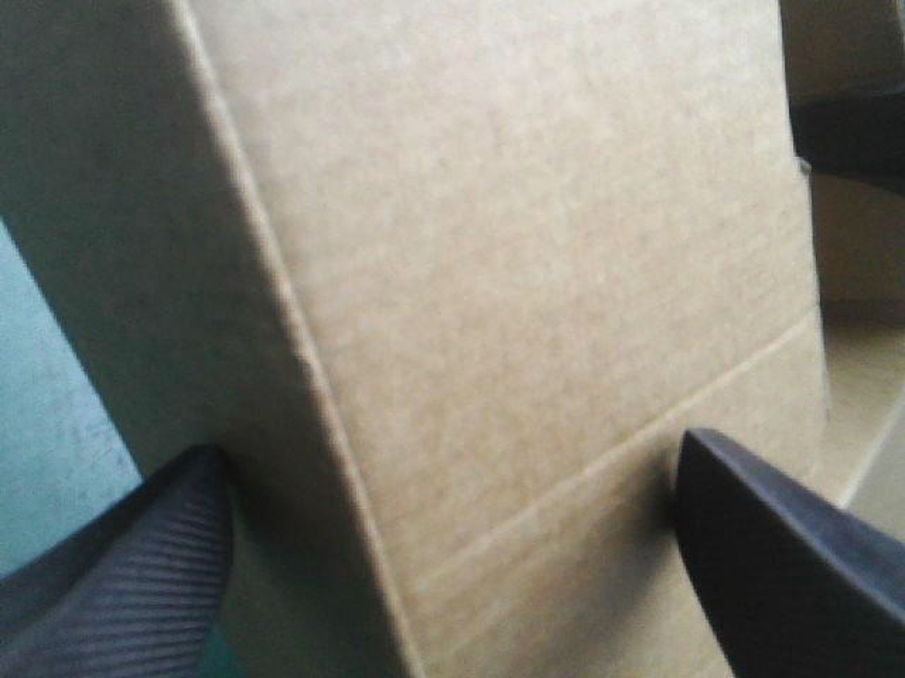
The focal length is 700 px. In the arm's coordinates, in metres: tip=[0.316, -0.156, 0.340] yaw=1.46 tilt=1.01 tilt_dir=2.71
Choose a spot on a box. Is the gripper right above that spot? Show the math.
Box: pixel (538, 254)
Spot straight below the gripper: (456, 487)
Error right in the image: about -0.003 m
Error up in the image: about 0.024 m
Image right, in the arm's axes = (cos(yaw), sin(yaw)) = (cos(1.46), sin(1.46)) = (0.111, 0.994)
Image up, in the arm's axes = (-sin(yaw), cos(yaw)) = (-0.994, 0.111)
Move = error right * image right + error up * image up = -0.003 * (0.111, 0.994) + 0.024 * (-0.994, 0.111) = (-0.024, 0.000) m
Target = tip + move = (0.316, -0.156) + (-0.024, 0.000) = (0.292, -0.156) m
Length of the move = sqrt((-0.024)^2 + 0.000^2) = 0.024 m
Lined up (within 0.02 m)? 0.024 >= 0.02, so no
